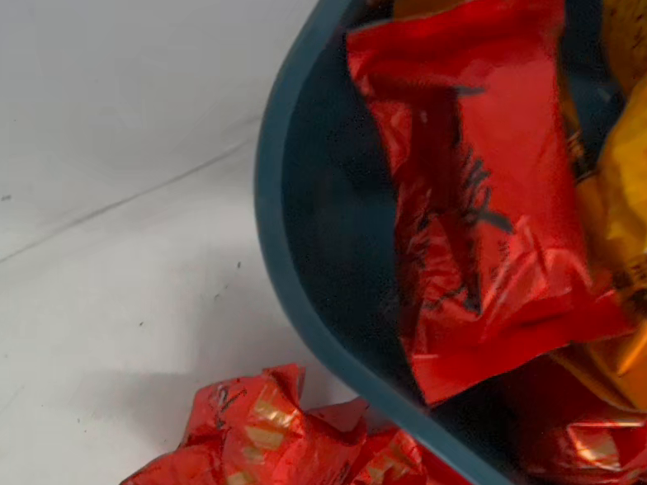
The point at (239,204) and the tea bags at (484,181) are 7.9 centimetres apart.
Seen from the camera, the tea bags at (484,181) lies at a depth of 12.8 centimetres.
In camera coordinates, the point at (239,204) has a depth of 17.7 centimetres.
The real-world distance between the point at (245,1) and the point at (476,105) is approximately 8.4 centimetres.
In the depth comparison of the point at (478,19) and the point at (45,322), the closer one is the point at (478,19).
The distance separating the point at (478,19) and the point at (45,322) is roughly 14.3 centimetres.
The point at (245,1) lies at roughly 17.8 centimetres from the camera.
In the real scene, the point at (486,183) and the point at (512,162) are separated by 0.7 centimetres, point to point.
